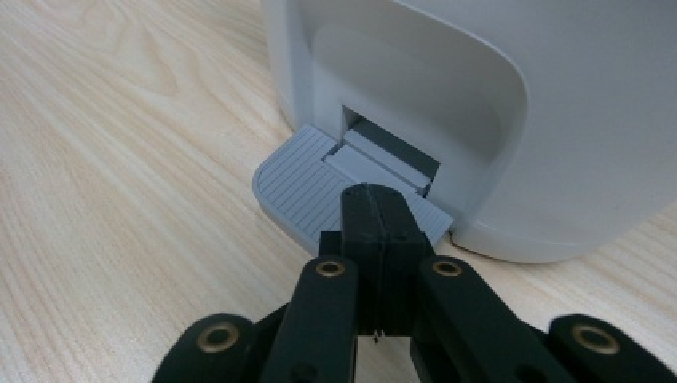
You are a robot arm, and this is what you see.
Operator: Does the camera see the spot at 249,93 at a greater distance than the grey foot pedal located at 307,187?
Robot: Yes
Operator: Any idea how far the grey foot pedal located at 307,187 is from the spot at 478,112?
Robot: 6.3cm
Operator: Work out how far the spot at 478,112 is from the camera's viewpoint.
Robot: 8.2cm
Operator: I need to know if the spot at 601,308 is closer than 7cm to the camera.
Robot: No
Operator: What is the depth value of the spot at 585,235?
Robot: 9.8cm
